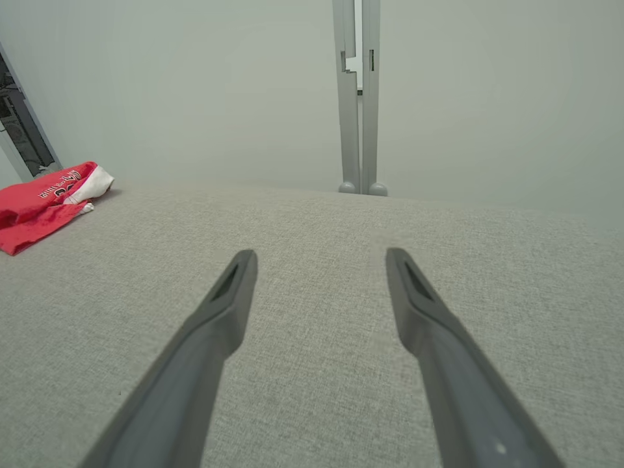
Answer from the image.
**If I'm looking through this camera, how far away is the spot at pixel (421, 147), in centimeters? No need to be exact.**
64 centimeters.

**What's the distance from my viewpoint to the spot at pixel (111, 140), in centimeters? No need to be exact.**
It's about 91 centimeters away.

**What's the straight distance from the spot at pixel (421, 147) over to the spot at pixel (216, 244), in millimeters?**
~483 millimeters

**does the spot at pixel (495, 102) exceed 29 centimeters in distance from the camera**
Yes.

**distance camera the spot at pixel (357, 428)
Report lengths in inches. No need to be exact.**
I'd estimate 6 inches.

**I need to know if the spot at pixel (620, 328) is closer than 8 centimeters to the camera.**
No.

